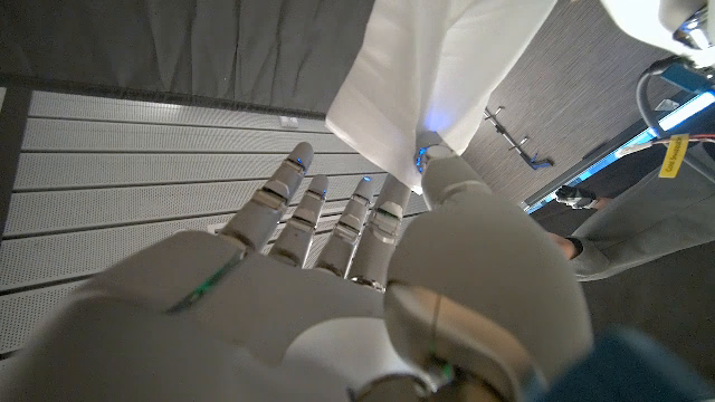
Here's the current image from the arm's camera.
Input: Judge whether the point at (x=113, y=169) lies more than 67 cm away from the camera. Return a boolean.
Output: True
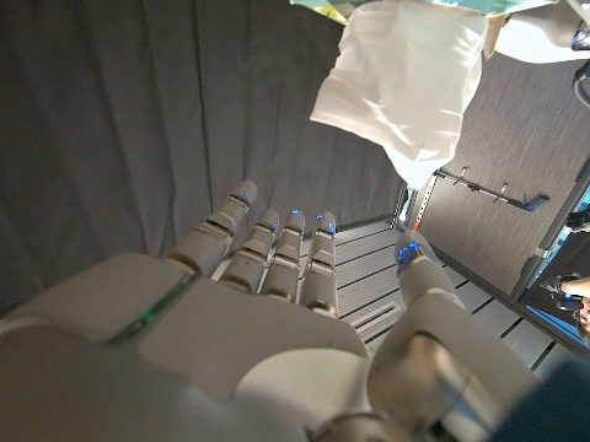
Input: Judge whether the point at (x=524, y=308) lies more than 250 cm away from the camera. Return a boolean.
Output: False
